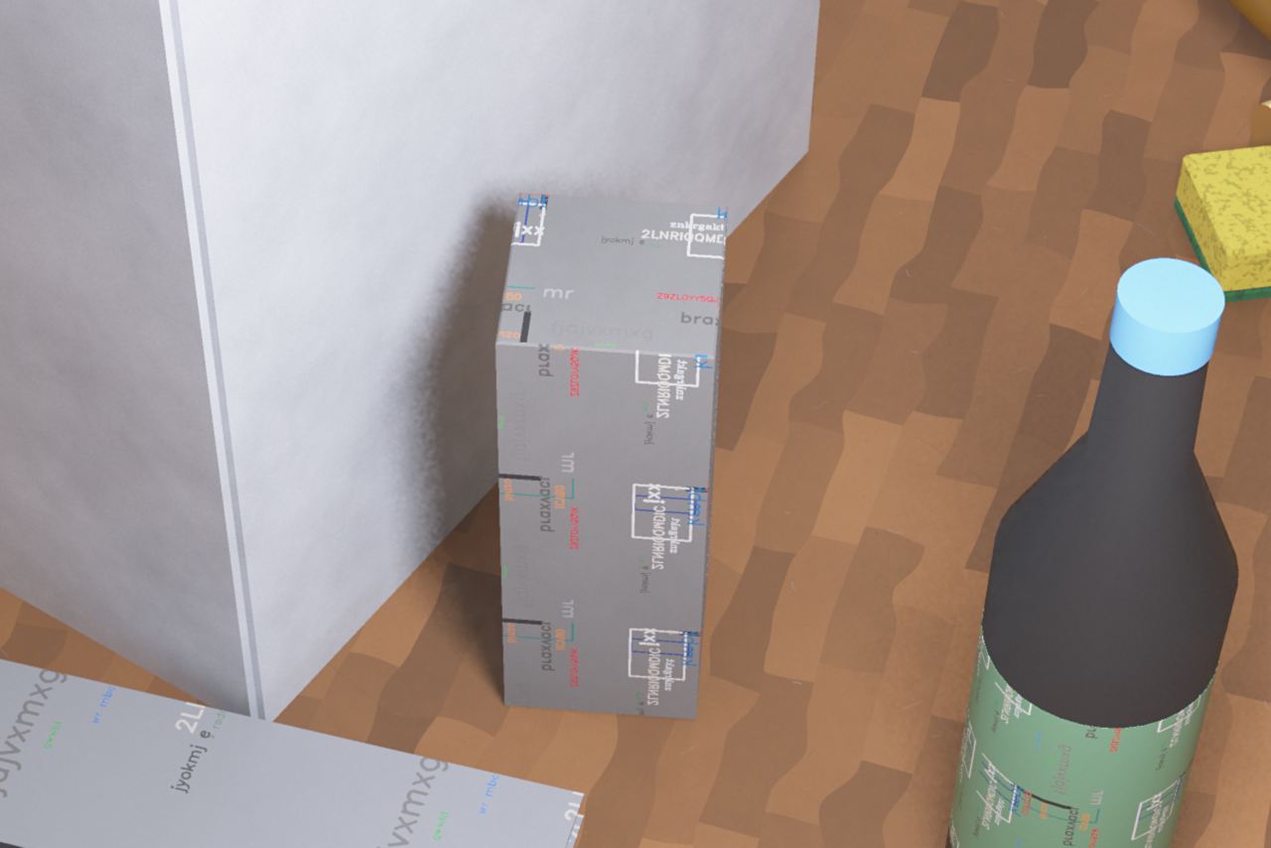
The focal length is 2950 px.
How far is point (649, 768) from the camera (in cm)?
109.0
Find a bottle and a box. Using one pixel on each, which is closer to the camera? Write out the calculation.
Bottle: pixel (1105, 602), depth ≈ 88.6 cm
Box: pixel (608, 451), depth ≈ 100.1 cm
Depths: 88.6 < 100.1
Answer: bottle
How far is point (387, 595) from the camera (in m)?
1.142
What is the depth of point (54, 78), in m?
0.903
